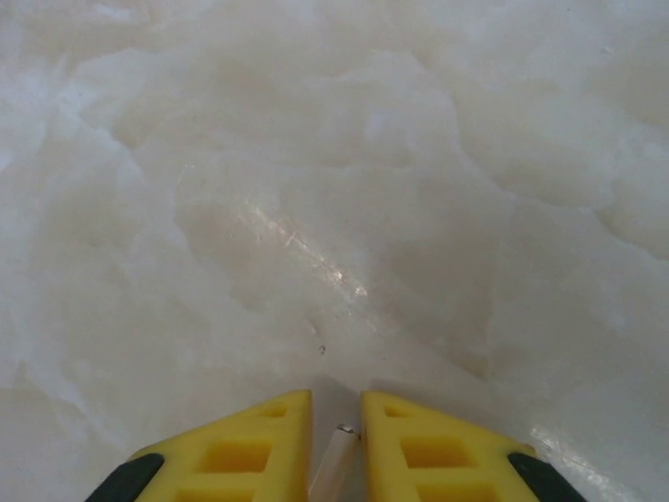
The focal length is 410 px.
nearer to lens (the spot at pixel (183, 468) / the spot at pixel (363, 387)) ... the spot at pixel (183, 468)
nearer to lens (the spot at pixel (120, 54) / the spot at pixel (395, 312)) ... the spot at pixel (395, 312)
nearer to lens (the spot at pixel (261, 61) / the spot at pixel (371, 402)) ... the spot at pixel (371, 402)
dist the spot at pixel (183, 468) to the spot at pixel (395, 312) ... 0.056 m
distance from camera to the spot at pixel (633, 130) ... 0.091 m
